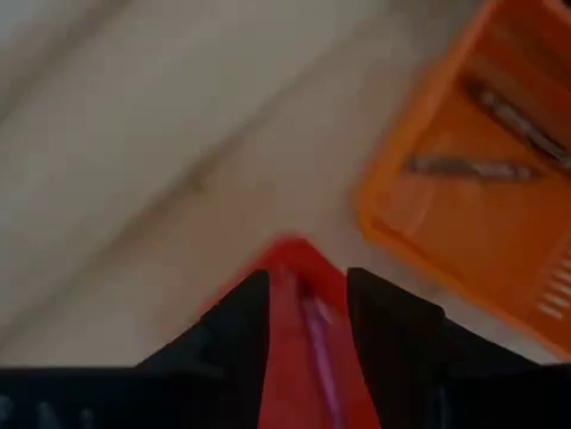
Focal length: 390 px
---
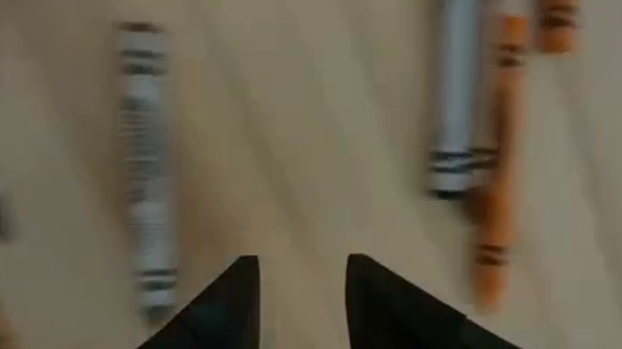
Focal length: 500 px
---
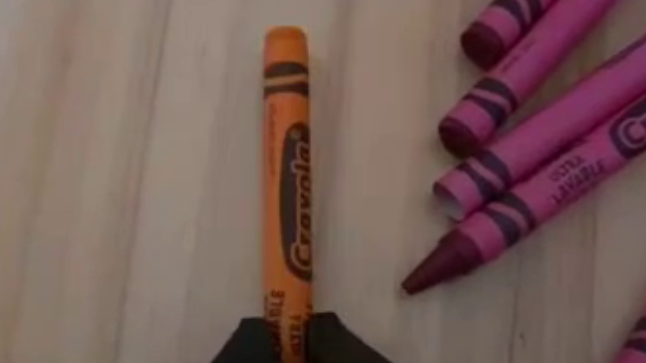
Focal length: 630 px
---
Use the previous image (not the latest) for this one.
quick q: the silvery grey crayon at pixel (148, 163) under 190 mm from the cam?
yes

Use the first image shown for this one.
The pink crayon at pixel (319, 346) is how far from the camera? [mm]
approx. 189 mm

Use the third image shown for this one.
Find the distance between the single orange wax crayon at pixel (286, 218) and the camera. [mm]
approx. 107 mm

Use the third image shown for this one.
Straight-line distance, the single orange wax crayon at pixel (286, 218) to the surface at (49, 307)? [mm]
approx. 45 mm

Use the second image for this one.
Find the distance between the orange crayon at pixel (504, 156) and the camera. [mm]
approx. 158 mm

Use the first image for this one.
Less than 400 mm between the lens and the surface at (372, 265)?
yes

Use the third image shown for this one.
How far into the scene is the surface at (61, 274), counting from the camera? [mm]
approx. 108 mm

